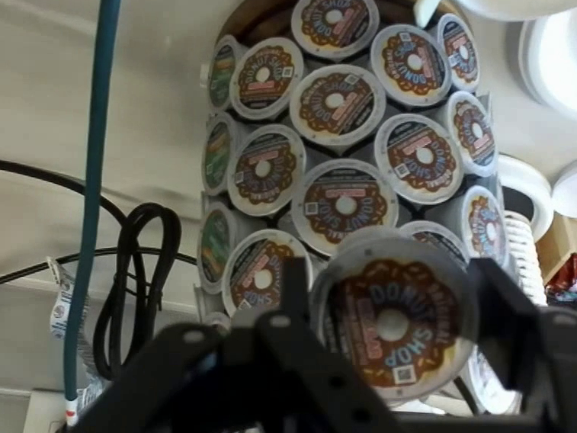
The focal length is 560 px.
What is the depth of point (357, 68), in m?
0.30
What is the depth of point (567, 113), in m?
0.44
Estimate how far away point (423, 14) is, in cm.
21.1
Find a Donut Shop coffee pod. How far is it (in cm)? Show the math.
Position in the image: (392, 302)
Edges: (336, 255), (461, 368)
Span in the image = √((461 − 336)² + (368 − 255)²) = 169 px
Physical span ≈ 4.6 cm
Depth = focal length × physical span / span in the image = 560 × 4.6 / 169 = 15.2 cm
